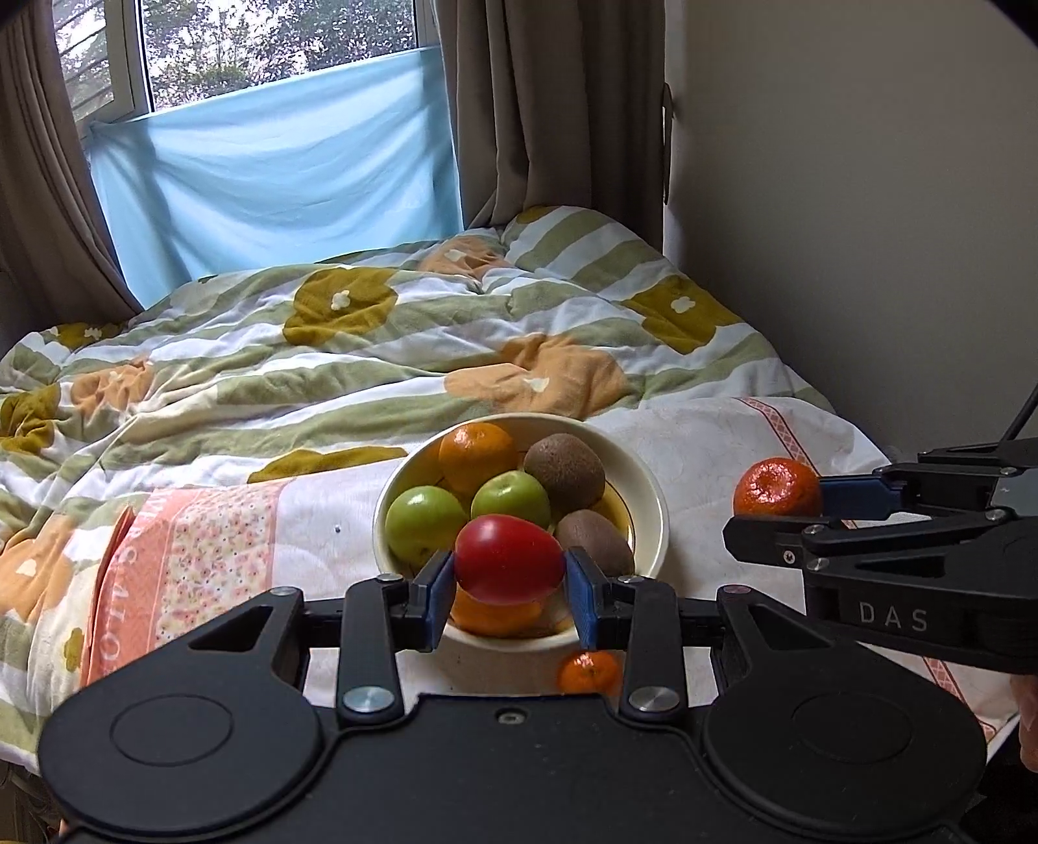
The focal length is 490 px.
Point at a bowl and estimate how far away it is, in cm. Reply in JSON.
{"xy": [632, 502], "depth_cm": 35.1}
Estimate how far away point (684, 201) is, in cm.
122.1
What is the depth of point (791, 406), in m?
0.431
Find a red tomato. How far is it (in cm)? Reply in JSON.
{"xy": [506, 561], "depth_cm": 13.9}
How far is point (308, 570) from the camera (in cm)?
33.5
